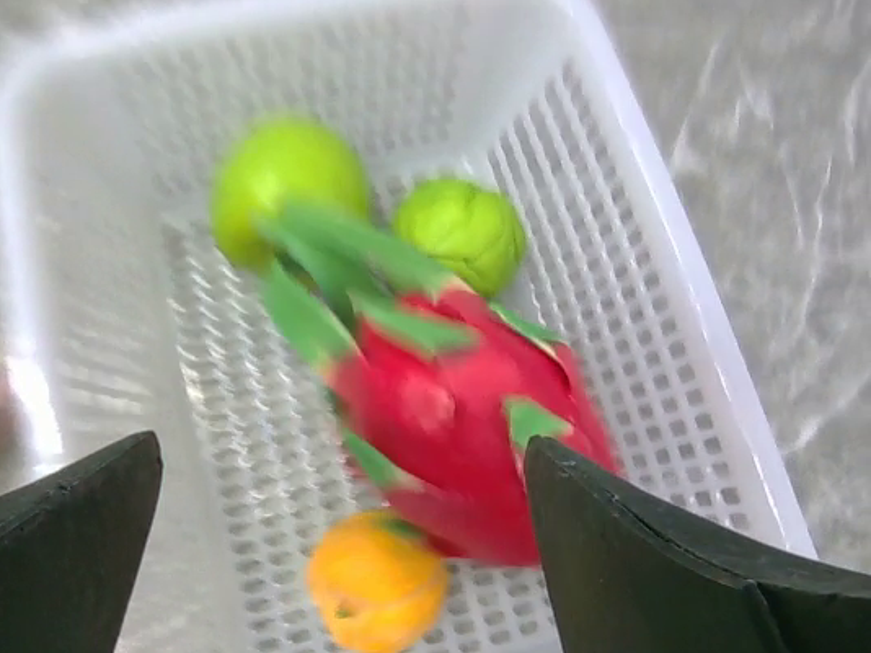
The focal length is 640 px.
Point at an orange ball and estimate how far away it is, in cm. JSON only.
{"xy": [374, 581], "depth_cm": 27.4}
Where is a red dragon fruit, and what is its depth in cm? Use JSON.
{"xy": [473, 415], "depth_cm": 22.5}
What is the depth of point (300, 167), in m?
0.29
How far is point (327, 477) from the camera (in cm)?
33.3
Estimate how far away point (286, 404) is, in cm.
34.0
